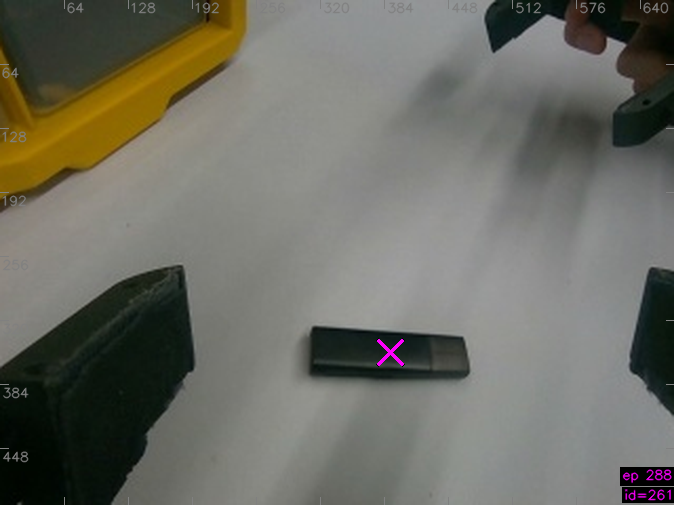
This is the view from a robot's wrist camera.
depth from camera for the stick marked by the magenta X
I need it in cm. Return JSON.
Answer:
{"estimate_cm": 16.8}
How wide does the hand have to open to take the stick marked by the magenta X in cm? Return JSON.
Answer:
{"estimate_cm": 1.7}
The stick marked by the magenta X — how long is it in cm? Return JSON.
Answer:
{"estimate_cm": 5.9}
